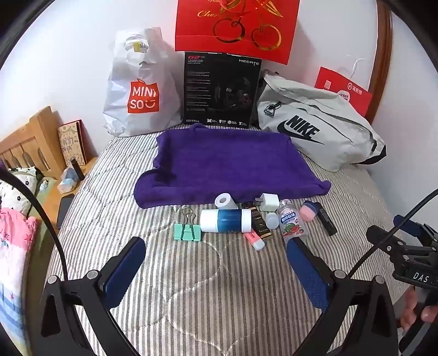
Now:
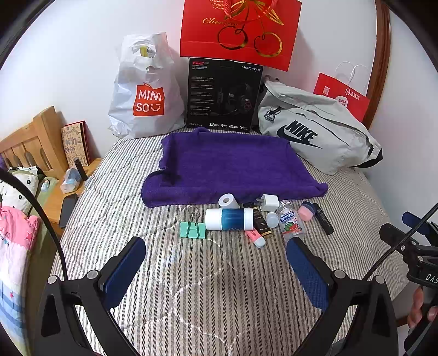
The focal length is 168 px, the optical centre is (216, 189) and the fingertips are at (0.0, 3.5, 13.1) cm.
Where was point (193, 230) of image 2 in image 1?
[188, 232]
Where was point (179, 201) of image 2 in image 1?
[173, 202]
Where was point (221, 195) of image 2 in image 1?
[218, 194]
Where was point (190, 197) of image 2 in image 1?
[185, 197]
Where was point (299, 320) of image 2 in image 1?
[299, 327]
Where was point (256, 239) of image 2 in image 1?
[255, 242]
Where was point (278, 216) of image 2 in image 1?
[279, 216]
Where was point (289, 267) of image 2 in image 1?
[289, 270]
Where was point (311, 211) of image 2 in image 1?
[313, 211]
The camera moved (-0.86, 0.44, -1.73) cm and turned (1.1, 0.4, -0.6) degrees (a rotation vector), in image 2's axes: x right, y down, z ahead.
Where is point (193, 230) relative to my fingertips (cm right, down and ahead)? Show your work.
In image 1: (188, 232)
Lens distortion: small
Corrected for the turn = (188, 232) rotated by (-1.1, -0.4, 0.6) degrees = (186, 235)
Parallax in x = 186 − 193 = -7 px, too small to triangulate
Depth by eye ≈ 26.5 cm
Right of the camera = (x − centre x) × depth / focal length = (193 − 216) × 26.5 / 168 = -3.6 cm
Down from the camera = (y − centre y) × depth / focal length = (230 − 189) × 26.5 / 168 = 6.5 cm
Offset = (right, down, depth) − fingertips = (-3.6, 6.5, 26.5) − (0.0, 3.5, 13.1) = (-3.6, 3.0, 13.4) cm
If I closed now, would that point be between the fingertips? no
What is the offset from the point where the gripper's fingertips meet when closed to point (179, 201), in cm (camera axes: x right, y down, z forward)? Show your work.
In image 1: (173, 202)
Lens distortion: small
Corrected for the turn = (173, 202) rotated by (-1.1, -0.4, 0.6) degrees = (172, 205)
Parallax in x = 172 − 179 = -7 px, too small to triangulate
Depth by eye ≈ 30.0 cm
Right of the camera ≈ -6.8 cm
Down from the camera ≈ 2.1 cm
Offset = (right, down, depth) − fingertips = (-6.8, 2.1, 30.0) − (0.0, 3.5, 13.1) = (-6.8, -1.4, 16.9) cm
If I closed now, would that point be between the fingertips? no
